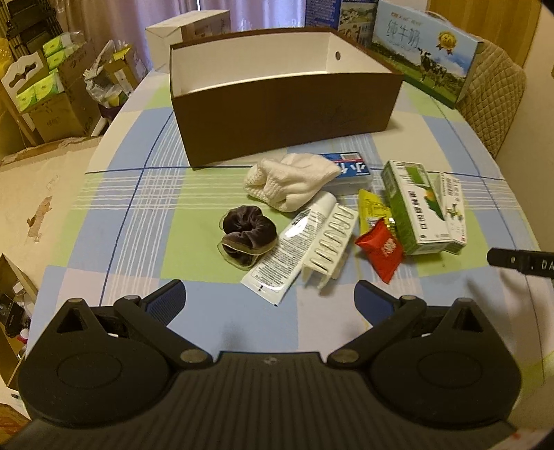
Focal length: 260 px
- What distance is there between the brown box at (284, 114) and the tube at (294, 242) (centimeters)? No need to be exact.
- Approximately 17 cm
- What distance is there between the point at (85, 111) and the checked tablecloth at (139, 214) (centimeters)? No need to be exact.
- Approximately 99 cm
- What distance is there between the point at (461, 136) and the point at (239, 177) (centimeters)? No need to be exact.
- Approximately 47 cm
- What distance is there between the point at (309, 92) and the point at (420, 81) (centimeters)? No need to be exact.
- Approximately 43 cm
